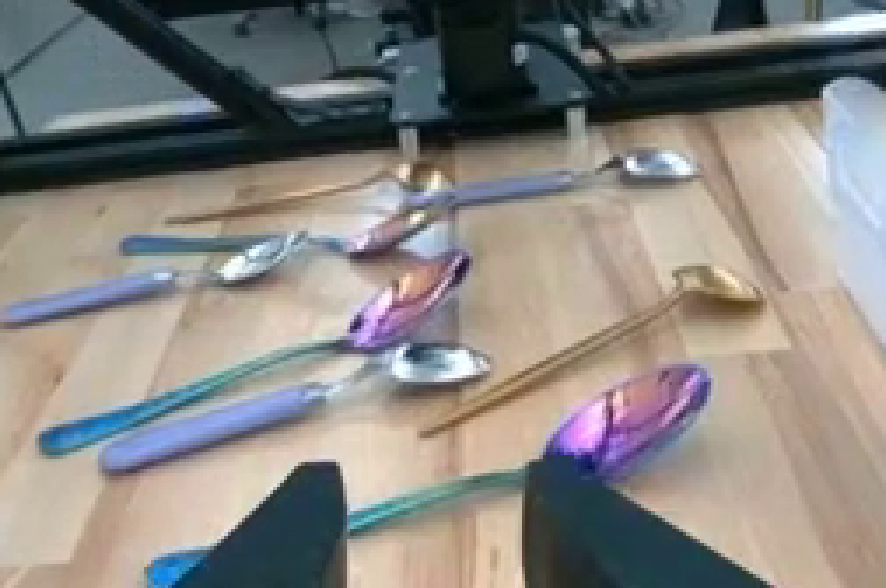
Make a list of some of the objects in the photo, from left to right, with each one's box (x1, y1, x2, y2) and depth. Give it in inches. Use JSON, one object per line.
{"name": "iridescent spoon", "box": [0, 234, 305, 326], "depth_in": 23.6}
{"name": "iridescent spoon", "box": [39, 248, 473, 455], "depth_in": 20.5}
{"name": "iridescent spoon", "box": [98, 343, 490, 472], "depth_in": 18.6}
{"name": "iridescent spoon", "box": [119, 206, 445, 259], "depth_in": 23.6}
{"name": "gold spoon", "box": [420, 266, 763, 438], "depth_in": 19.4}

